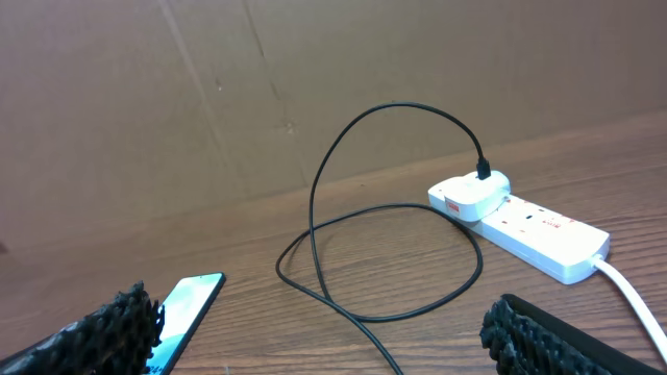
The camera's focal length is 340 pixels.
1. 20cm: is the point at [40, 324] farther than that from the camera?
yes
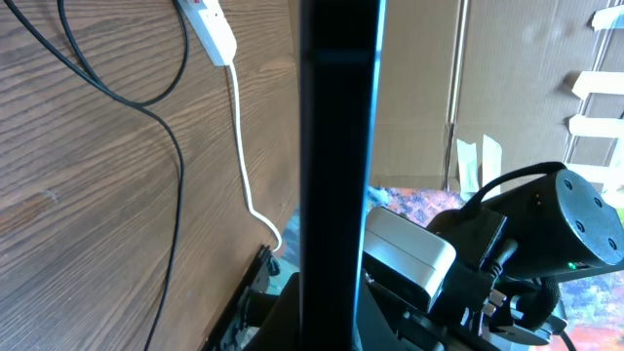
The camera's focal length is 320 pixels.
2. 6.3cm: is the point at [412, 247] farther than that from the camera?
yes
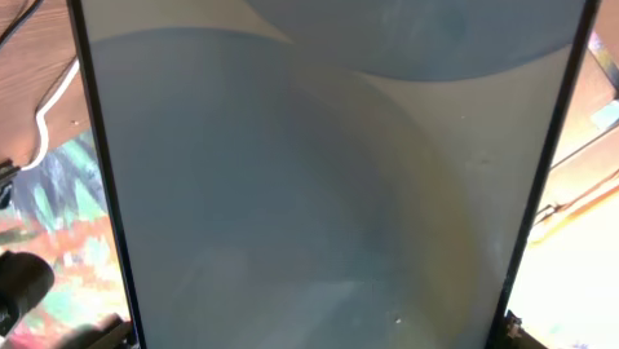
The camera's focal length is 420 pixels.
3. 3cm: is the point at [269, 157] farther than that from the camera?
yes
